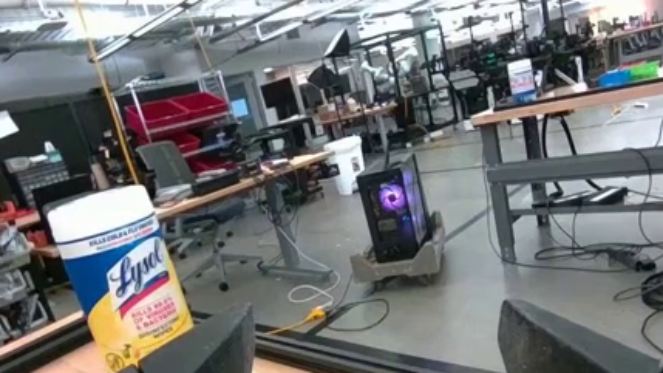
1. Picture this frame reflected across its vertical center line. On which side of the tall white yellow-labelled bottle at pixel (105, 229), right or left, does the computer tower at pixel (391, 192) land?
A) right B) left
B) left
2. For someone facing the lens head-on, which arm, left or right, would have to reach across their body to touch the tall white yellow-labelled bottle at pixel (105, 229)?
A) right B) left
B) left
